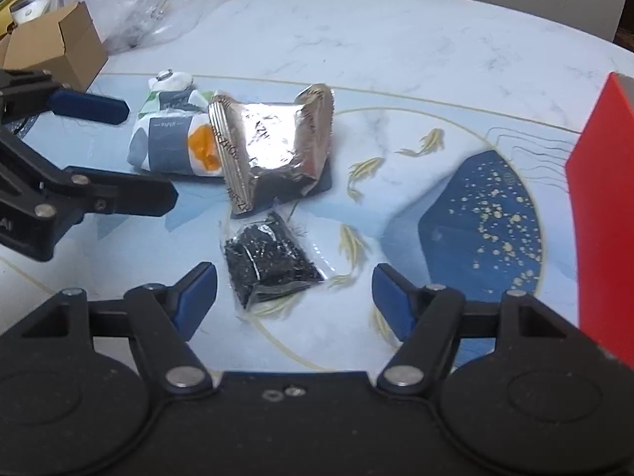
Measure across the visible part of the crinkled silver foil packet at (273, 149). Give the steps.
True span ~ 8.6 cm
Edge pixels: (219, 155), (330, 143)
Apparent span = sqrt((330 - 219)**2 + (155 - 143)**2) = 112 px
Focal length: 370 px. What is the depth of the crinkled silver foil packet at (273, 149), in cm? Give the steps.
Distance = focal length * true span / apparent span = 370 * 8.6 / 112 = 28.4 cm
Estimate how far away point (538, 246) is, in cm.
23.4
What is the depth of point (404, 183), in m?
0.287
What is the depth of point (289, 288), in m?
0.233
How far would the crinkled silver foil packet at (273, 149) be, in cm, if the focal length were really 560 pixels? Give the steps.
Distance = focal length * true span / apparent span = 560 * 8.6 / 112 = 43.0 cm
